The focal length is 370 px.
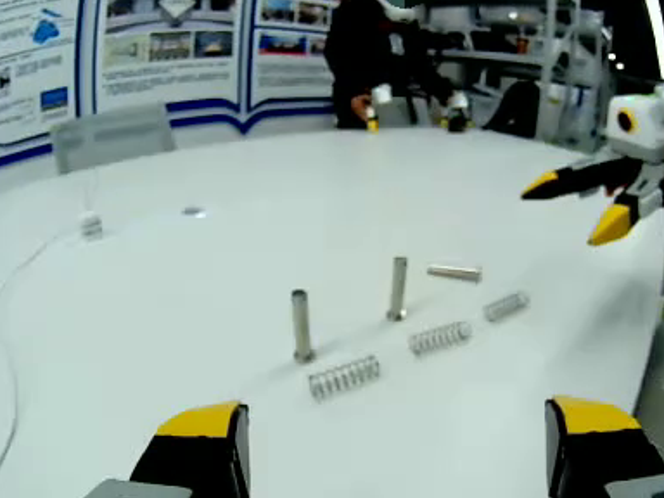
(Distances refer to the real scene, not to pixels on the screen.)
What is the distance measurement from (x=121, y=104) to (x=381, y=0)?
1.488 m

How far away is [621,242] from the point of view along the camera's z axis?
46.3cm

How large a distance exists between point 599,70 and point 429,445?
3.580 meters

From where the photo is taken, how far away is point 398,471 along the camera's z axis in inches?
7.18

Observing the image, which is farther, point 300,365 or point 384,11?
point 384,11

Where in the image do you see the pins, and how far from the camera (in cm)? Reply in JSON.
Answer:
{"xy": [396, 287], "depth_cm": 30.2}

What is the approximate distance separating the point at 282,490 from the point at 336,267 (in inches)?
10.22

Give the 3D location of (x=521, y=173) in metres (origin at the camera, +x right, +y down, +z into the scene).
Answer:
(0.488, -0.196, 0.848)

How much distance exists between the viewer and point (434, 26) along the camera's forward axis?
253.9 cm

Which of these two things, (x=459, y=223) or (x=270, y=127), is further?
(x=270, y=127)

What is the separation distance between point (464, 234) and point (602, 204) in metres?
0.450

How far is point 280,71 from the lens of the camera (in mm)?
2247

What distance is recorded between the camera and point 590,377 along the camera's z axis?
0.229m

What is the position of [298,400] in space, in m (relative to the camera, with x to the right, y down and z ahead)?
(-0.026, 0.103, 0.235)

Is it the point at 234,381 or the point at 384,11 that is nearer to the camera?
the point at 234,381

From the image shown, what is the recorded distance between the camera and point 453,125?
1.482m

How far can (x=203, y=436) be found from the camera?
8.7 centimetres

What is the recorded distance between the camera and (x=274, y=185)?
684mm
